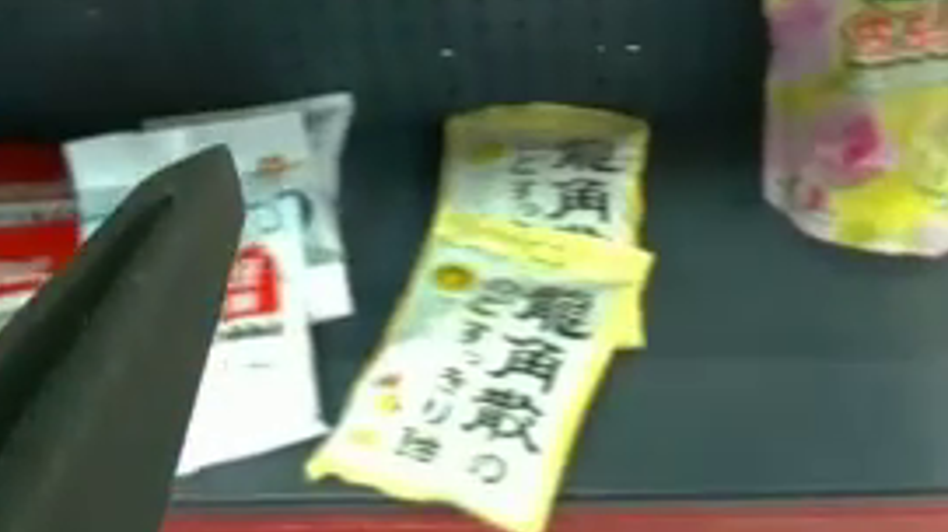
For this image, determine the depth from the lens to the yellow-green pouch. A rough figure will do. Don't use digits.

Sixty-five centimetres

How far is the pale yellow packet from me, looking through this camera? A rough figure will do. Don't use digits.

Sixty-five centimetres

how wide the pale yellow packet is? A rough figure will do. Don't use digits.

Twelve centimetres

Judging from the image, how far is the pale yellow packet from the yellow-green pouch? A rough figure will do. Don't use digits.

Twenty-six centimetres

